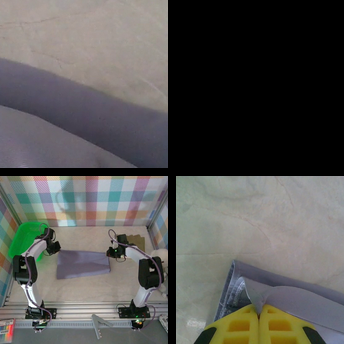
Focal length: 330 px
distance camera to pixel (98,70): 16 centimetres
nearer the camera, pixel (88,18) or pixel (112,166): pixel (112,166)
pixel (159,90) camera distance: 15 centimetres
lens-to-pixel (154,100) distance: 15 centimetres
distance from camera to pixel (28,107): 18 centimetres
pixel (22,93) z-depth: 18 centimetres
